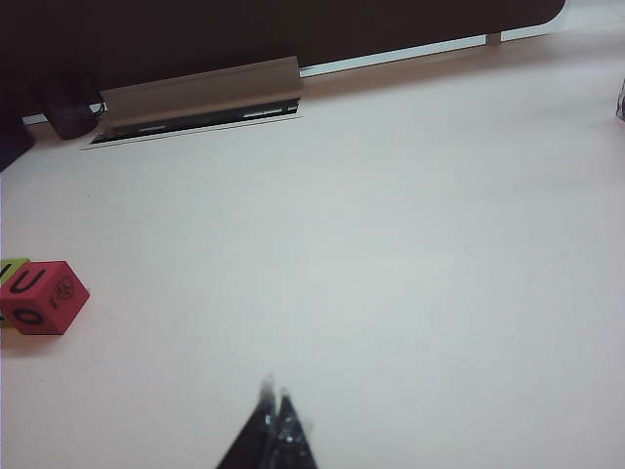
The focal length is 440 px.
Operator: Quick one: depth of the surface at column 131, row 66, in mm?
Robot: Approx. 798 millimetres.
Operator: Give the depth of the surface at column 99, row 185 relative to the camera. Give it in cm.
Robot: Approx. 65.2 centimetres.
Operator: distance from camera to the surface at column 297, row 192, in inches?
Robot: Approx. 20.9 inches.
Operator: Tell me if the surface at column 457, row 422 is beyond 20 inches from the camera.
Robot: No.
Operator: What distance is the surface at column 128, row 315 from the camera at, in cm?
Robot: Approx. 43.1 centimetres.
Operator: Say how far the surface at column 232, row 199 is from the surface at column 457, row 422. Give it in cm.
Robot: Approx. 36.3 centimetres.
